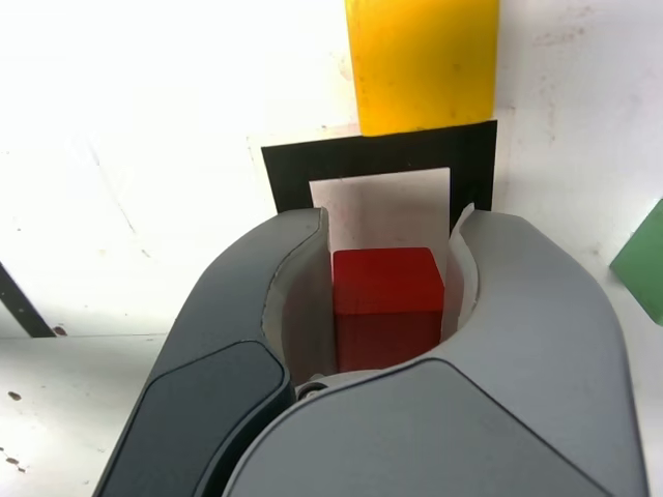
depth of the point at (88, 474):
37.5 cm
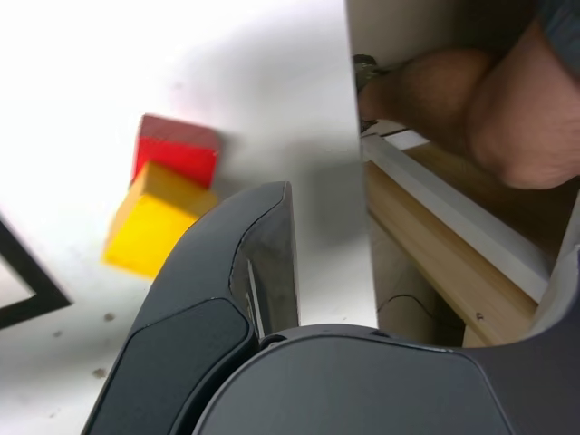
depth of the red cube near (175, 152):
17.8 cm
